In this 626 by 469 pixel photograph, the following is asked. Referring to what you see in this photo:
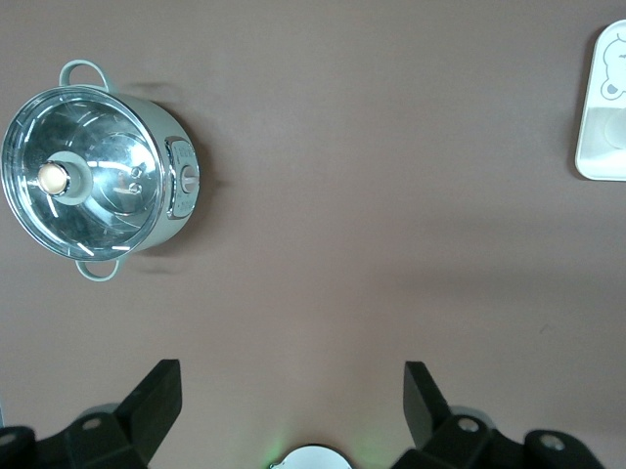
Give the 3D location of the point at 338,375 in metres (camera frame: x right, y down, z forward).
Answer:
(0.041, 0.247, 0.682)

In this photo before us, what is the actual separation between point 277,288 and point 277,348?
0.113 meters

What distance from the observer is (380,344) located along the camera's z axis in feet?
2.175

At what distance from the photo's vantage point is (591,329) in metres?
0.619

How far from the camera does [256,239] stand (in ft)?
2.143

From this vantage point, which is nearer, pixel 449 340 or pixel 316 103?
pixel 316 103

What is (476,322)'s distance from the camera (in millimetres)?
638

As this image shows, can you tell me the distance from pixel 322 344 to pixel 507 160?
1.414 feet

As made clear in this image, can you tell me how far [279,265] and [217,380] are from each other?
0.258 m

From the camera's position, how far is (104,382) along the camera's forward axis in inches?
29.04

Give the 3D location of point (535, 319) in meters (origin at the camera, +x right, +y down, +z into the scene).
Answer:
(0.365, 0.134, 0.626)

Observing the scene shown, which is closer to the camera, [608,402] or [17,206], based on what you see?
[17,206]

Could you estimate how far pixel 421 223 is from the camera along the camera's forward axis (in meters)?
0.618

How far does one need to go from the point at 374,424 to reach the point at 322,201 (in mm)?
419

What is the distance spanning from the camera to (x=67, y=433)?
4.01 inches

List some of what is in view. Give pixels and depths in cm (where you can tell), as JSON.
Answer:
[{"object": "pot", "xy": [92, 171]}, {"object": "tray", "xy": [603, 108], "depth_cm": 55.6}]

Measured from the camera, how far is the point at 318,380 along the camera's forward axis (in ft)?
2.260
